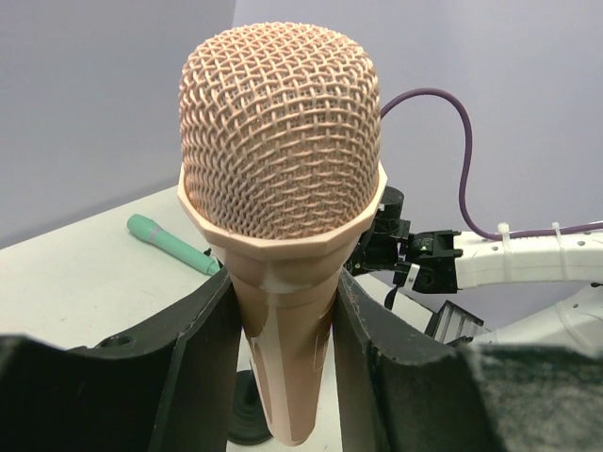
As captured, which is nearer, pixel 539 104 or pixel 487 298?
pixel 539 104

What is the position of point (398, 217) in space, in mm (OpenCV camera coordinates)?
(120, -15, 452)

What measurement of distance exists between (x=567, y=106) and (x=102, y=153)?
34.41 inches

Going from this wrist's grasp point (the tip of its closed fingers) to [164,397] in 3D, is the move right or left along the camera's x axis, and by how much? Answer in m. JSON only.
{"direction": "left", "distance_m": 0.018}

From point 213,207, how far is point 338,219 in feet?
0.088

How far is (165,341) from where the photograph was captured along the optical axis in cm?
7.4

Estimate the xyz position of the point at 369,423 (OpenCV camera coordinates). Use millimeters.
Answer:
(13, 35, 66)

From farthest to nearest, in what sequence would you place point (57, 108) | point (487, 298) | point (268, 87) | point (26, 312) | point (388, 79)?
1. point (487, 298)
2. point (388, 79)
3. point (57, 108)
4. point (26, 312)
5. point (268, 87)

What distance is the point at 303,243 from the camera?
78 millimetres

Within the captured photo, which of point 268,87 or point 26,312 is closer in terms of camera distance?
point 268,87

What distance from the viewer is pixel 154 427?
0.065m

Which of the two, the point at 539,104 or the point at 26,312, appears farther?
the point at 539,104

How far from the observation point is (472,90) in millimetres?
691

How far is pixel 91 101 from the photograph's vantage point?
26.46 inches

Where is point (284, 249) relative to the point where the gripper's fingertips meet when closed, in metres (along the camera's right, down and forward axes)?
(0.002, -0.013, -0.071)

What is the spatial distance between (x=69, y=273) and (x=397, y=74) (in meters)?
0.729

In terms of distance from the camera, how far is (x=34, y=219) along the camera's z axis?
69.6 centimetres

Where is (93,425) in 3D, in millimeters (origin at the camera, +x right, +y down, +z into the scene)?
(-27, 25, 48)

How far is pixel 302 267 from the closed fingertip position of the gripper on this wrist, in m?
0.065

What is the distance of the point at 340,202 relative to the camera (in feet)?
0.257

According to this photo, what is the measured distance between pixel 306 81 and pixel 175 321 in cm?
6.1

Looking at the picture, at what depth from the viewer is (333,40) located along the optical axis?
77 mm

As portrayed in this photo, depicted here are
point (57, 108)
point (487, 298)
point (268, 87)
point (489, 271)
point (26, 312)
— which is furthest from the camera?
point (487, 298)

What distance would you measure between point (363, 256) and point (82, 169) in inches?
23.27

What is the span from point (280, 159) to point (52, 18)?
2.233ft

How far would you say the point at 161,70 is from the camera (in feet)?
2.520

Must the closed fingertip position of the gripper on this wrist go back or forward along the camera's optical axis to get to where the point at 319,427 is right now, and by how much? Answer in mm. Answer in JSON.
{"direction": "forward", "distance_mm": 405}
